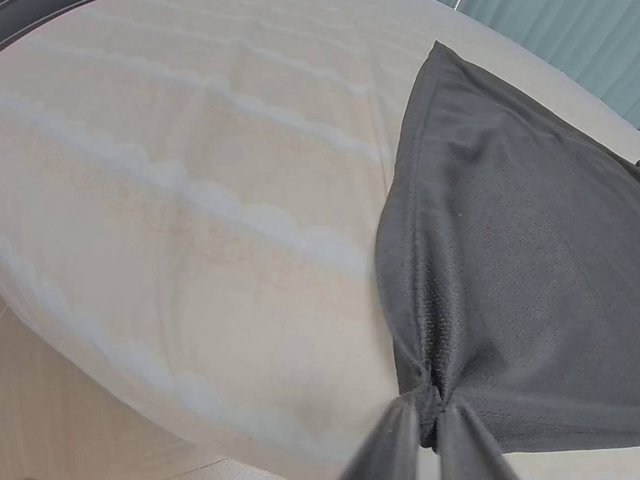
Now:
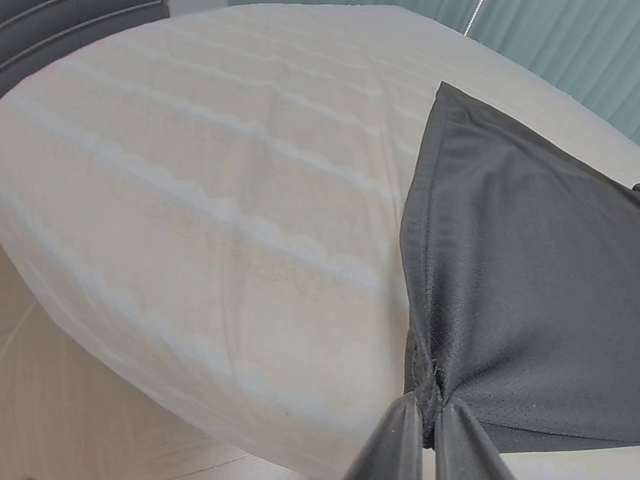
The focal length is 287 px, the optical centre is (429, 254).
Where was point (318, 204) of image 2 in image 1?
[287, 165]
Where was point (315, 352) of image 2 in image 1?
[280, 358]
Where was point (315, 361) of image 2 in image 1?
[281, 371]
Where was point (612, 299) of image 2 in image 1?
[631, 280]
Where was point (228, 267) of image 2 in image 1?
[167, 246]
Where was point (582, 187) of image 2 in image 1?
[588, 158]
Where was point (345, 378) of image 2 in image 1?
[322, 393]
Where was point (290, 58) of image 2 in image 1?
[265, 18]
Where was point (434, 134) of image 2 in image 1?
[427, 94]
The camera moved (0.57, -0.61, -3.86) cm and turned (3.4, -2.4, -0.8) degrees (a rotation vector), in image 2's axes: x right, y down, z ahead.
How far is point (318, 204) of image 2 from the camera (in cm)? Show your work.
Match in image 1: (287, 165)
Lens distortion: too large to triangulate
Depth by eye ≈ 18.1 cm
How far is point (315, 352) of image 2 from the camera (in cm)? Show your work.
Match in image 1: (280, 358)
Lens distortion: too large to triangulate
Depth by eye ≈ 13.1 cm
